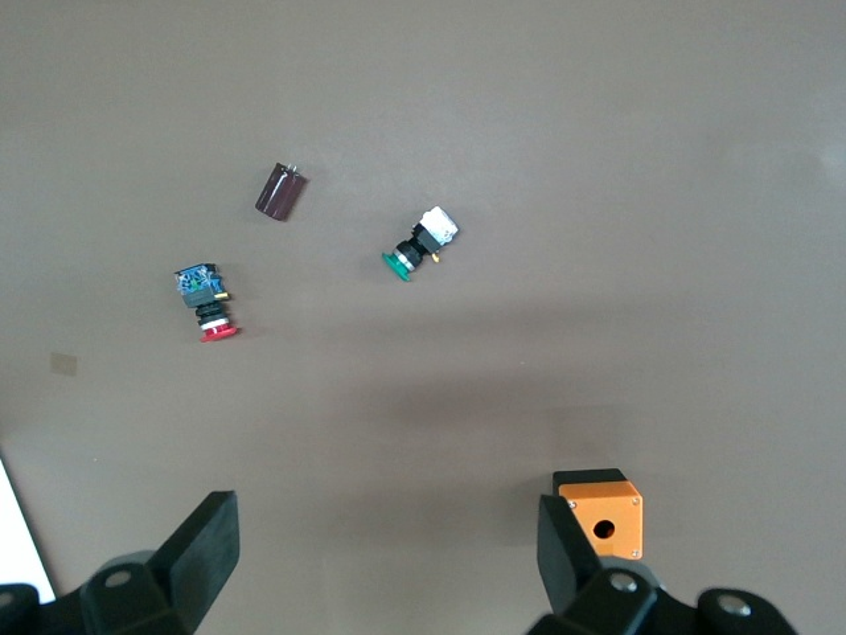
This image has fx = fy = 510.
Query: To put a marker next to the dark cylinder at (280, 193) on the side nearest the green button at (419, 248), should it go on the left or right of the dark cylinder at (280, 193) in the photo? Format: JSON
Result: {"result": "right"}
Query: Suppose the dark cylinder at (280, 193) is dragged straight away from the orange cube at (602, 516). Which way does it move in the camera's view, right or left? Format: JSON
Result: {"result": "left"}
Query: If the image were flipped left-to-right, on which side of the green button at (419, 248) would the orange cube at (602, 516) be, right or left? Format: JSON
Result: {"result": "left"}
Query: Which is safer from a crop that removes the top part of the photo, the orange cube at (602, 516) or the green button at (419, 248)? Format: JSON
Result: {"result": "the orange cube"}
